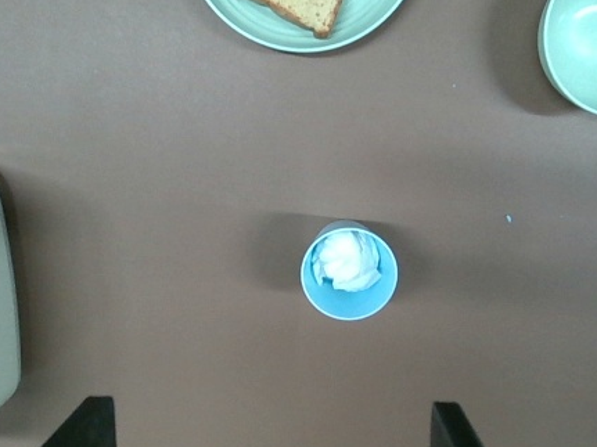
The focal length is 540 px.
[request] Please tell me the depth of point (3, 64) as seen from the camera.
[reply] 48.1 centimeters
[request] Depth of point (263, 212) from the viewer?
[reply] 50.4 centimeters
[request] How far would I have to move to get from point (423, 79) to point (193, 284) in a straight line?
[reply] 28.6 centimeters
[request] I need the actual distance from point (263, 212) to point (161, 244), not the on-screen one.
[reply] 10.3 centimeters
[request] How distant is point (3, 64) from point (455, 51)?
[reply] 40.1 centimeters
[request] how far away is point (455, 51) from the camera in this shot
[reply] 46.8 centimeters
